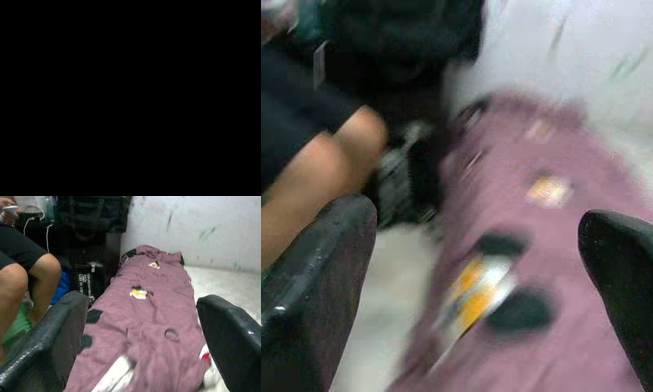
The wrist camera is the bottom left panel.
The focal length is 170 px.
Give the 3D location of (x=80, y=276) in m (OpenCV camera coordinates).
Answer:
(-0.377, -0.124, 1.249)

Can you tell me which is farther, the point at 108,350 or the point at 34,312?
the point at 34,312

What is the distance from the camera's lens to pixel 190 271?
123.1 cm

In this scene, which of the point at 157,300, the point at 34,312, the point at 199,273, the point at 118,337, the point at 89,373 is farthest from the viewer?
the point at 199,273

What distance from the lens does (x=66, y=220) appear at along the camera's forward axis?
105.9 cm

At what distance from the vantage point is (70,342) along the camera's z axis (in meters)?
0.07

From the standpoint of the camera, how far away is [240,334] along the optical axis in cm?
6.4

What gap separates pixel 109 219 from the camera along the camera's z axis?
102.5 centimetres

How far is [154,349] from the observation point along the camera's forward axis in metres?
0.38

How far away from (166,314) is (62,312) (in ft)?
1.87

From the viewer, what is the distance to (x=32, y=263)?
0.77 m

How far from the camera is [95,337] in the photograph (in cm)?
46.6

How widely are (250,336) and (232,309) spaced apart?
0.052 feet

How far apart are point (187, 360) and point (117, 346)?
178 mm

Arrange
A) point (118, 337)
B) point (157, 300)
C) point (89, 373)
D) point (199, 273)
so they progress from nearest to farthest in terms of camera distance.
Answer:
1. point (89, 373)
2. point (118, 337)
3. point (157, 300)
4. point (199, 273)

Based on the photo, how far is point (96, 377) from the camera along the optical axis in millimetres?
339

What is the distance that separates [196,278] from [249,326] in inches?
43.77

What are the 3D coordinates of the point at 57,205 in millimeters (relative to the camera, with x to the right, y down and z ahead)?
(-469, -551, 1050)

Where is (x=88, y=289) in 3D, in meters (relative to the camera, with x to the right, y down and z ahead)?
(-0.324, -0.026, 1.272)

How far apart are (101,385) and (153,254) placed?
1162mm

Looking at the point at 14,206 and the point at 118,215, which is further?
the point at 118,215

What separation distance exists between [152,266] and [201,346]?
75.6cm
